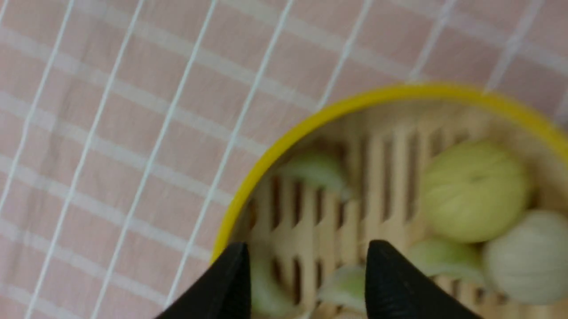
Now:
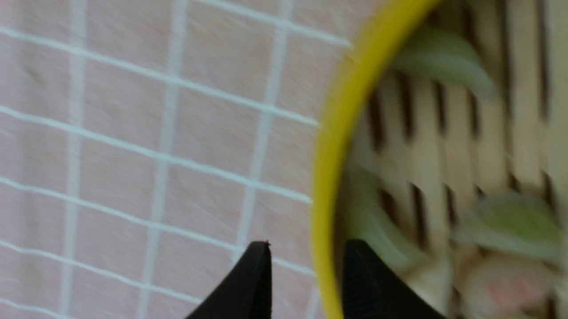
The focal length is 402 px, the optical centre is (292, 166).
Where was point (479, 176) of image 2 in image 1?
[339, 255]
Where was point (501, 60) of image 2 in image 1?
[357, 177]
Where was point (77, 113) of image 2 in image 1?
[75, 180]
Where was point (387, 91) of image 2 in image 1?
[282, 188]
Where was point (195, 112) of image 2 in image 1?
[157, 190]
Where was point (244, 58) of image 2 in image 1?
[197, 157]
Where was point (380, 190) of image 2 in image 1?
[272, 258]
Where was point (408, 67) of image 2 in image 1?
[294, 173]
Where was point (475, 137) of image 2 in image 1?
[339, 227]
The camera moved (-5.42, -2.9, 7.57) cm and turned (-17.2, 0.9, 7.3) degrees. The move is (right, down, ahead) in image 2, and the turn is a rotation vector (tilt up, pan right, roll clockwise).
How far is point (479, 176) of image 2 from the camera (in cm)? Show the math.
In image 1: (339, 255)
Lens distortion: small
With the camera's turn undone = (339, 255) rotated by (17.2, -0.9, -7.3) degrees = (335, 127)
Shift in x = 335 − 479 = -144 px
Pixels from centre = 335 − 292 = 43 px
Depth = (focal length × move right − pixels from centre × move ahead) / shift = (402 × (-5.42) − 43 × 7.57) / (-144) = (-2178.84 − 325.51) / (-144) = -2504.35 / (-144) = 17.4 cm
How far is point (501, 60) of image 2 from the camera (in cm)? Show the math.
In image 1: (357, 177)
Lens distortion: small
With the camera's turn undone = (357, 177) rotated by (17.2, -0.9, -7.3) degrees = (346, 45)
Shift in x = 346 − 501 = -155 px
Pixels from centre = 346 − 292 = 54 px
Depth = (focal length × move right − pixels from centre × move ahead) / shift = (402 × (-5.42) − 54 × 7.57) / (-155) = (-2178.84 − 408.78) / (-155) = -2587.62 / (-155) = 16.7 cm
